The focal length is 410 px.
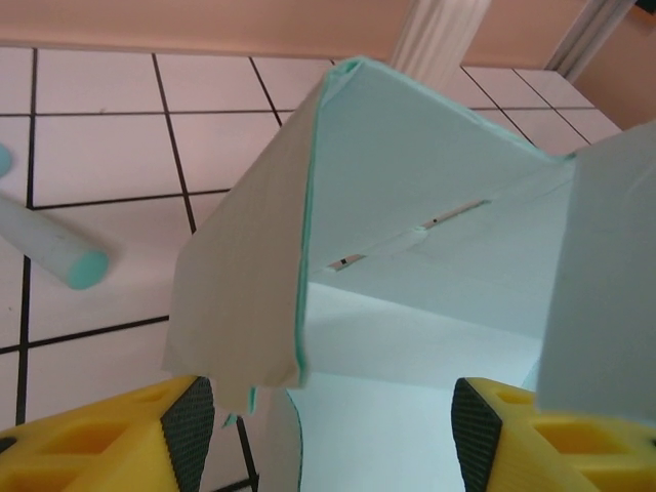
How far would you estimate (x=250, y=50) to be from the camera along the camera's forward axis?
47.1 cm

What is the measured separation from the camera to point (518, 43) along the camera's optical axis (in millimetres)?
619

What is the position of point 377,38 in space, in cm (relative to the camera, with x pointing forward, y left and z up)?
(52.2, -6.7, 27.2)

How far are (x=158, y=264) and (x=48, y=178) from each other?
0.11m

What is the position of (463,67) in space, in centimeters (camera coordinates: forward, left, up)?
(56.3, -19.2, 25.3)

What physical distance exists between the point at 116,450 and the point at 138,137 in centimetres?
31.8

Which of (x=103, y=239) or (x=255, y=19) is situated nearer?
(x=103, y=239)

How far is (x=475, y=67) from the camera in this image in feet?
1.97

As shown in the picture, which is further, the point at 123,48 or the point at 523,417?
the point at 123,48

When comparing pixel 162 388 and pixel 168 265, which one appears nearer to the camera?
pixel 162 388

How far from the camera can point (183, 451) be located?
0.08m

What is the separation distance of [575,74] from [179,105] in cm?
64.1

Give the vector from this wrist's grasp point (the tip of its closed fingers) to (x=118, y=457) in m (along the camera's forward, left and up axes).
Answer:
(-0.035, 0.032, 0.003)

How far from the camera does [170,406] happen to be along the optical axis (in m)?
0.07

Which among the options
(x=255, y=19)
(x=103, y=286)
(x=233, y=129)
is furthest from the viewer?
(x=255, y=19)

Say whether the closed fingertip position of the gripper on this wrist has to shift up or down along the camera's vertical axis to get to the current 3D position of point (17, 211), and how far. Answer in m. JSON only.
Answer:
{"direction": "up", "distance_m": 0.056}

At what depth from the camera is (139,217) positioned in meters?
0.28

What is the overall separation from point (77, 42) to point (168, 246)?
0.27m

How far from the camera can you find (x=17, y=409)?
0.20 m

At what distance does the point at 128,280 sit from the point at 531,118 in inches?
19.98

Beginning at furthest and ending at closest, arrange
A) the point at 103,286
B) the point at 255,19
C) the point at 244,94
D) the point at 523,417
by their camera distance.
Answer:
the point at 255,19 > the point at 244,94 > the point at 103,286 > the point at 523,417

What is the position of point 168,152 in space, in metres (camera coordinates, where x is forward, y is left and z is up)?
(0.328, 0.128, 0.078)

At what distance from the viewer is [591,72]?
65.0 centimetres

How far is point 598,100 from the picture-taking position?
643 mm

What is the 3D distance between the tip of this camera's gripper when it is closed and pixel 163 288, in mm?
192

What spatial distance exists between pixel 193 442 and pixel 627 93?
761 millimetres

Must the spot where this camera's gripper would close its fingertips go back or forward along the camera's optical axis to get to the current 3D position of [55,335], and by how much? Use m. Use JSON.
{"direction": "forward", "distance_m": 0.128}
